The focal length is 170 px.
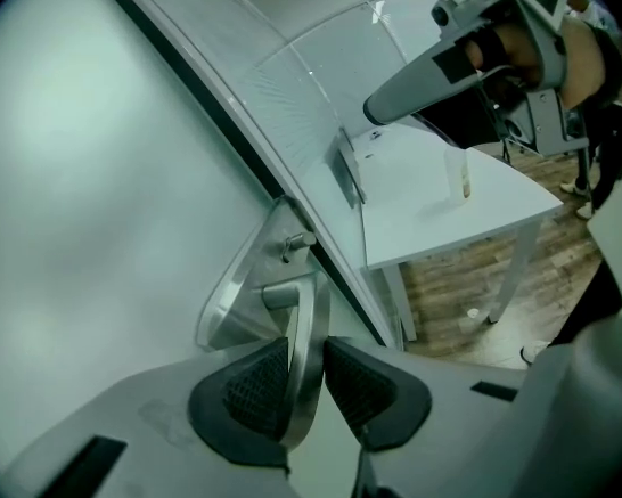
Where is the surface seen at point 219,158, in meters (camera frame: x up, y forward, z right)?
(0.101, 0.164, -0.100)

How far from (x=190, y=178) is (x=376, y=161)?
3.892 feet

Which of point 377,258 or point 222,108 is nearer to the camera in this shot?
point 222,108

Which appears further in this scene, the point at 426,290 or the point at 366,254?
the point at 426,290

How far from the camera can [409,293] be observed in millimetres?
1116

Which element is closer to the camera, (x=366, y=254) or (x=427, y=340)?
(x=366, y=254)

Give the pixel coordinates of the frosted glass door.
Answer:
[71,190]

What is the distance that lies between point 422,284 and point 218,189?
1341 mm

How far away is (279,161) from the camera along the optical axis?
0.21m

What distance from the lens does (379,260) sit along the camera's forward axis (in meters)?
0.47

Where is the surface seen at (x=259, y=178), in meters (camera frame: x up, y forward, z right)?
(0.091, 0.206, -0.066)

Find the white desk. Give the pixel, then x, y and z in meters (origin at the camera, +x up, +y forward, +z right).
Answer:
(435,202), at (0.160, 0.510, 0.424)

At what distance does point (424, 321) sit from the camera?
3.026 feet

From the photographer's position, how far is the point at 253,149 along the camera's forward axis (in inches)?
7.18

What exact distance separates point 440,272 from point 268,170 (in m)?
1.35

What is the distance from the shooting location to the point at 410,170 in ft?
2.44

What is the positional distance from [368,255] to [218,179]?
442 mm

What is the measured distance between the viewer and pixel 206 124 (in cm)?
15.5

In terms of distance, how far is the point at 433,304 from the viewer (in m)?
0.96
